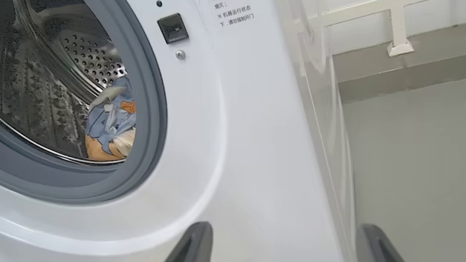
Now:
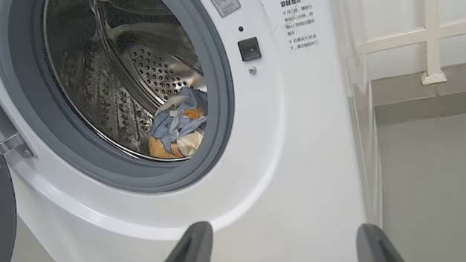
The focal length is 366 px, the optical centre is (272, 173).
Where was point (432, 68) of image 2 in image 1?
[398, 38]
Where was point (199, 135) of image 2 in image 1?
[134, 133]
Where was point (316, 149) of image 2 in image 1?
[266, 144]
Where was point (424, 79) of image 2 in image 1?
[390, 50]
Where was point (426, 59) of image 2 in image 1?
[391, 28]
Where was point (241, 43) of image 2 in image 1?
[161, 22]
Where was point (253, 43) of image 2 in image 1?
[177, 21]
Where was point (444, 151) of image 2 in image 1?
[414, 126]
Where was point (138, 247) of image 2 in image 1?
out of view
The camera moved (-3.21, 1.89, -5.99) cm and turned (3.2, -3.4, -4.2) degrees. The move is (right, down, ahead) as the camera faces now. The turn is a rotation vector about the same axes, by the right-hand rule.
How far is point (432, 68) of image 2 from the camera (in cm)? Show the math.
In image 1: (398, 38)
Lens distortion: small
Without the rotation = (398, 38) rotated by (-3.2, 3.4, 4.2) degrees = (429, 68)
Disparity in x = 429 − 432 = -3 px, too small to triangulate
Depth ≈ 108.0 cm
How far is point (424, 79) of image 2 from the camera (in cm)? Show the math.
In image 1: (390, 50)
Lens distortion: small
Without the rotation = (390, 50) rotated by (-3.2, 3.4, 4.2) degrees = (420, 80)
Disparity in x = 420 − 424 = -4 px, too small to triangulate
Depth ≈ 109.5 cm
